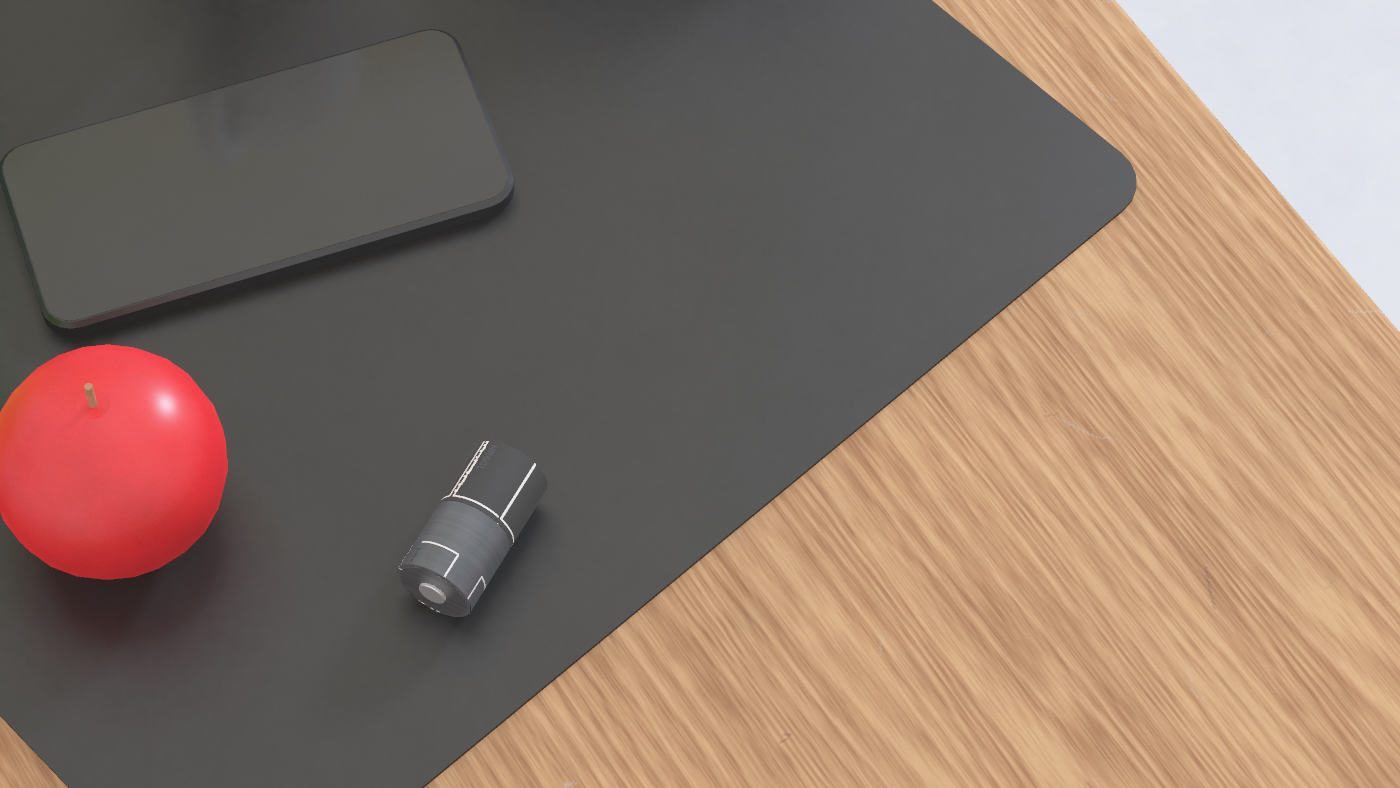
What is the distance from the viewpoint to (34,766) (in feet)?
3.808

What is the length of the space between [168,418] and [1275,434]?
349mm

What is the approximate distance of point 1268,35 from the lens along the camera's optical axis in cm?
247.4

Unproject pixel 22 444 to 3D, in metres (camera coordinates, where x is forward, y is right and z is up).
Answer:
(1.150, -0.203, -0.015)

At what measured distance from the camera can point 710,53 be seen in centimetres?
130.1

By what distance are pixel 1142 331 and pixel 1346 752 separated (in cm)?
16.1

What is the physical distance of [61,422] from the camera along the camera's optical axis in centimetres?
114.7

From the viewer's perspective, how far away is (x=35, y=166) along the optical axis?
1268mm

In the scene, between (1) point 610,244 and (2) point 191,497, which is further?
(1) point 610,244

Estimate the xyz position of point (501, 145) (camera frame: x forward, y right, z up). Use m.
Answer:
(1.281, -0.066, 0.083)

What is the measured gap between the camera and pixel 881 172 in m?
1.274

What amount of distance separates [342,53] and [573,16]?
0.080 m

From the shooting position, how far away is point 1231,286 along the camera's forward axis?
1250mm

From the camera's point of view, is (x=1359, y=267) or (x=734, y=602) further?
(x=1359, y=267)

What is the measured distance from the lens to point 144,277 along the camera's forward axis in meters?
1.244

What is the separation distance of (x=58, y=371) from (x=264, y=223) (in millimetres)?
118

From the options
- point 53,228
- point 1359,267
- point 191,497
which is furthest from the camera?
point 1359,267

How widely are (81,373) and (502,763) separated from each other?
17.3cm

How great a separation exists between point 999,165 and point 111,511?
32.4 centimetres

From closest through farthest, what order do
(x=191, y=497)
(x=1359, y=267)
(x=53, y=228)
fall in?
(x=191, y=497) → (x=53, y=228) → (x=1359, y=267)

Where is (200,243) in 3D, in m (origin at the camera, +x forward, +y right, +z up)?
(1.251, -0.163, 0.049)

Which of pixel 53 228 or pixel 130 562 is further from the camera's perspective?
pixel 53 228

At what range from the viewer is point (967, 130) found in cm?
128.3
